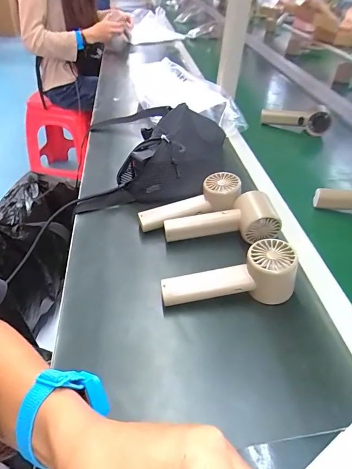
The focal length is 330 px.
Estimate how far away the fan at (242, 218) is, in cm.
45.4
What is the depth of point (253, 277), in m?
0.363
